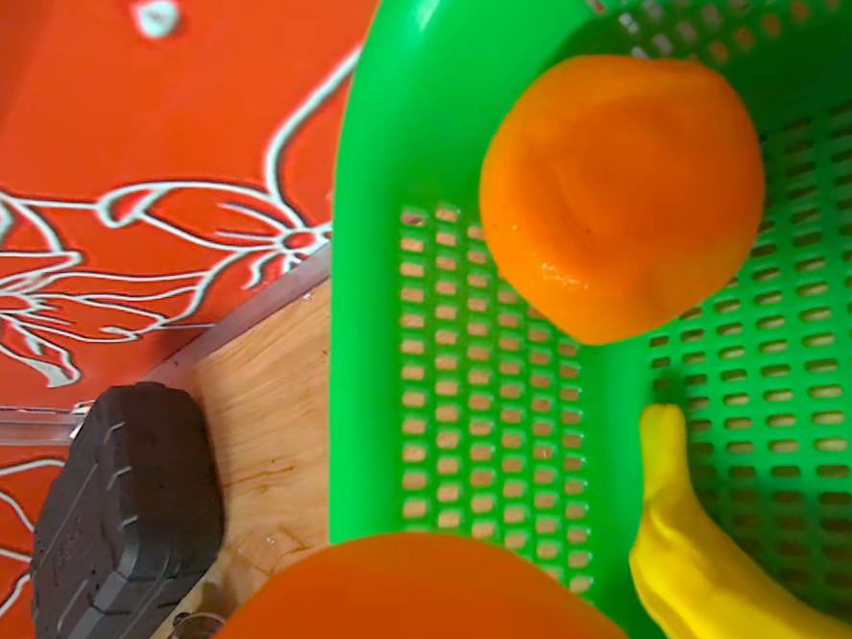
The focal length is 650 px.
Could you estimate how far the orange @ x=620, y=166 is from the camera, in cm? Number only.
16.0
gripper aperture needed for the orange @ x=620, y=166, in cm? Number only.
7.1
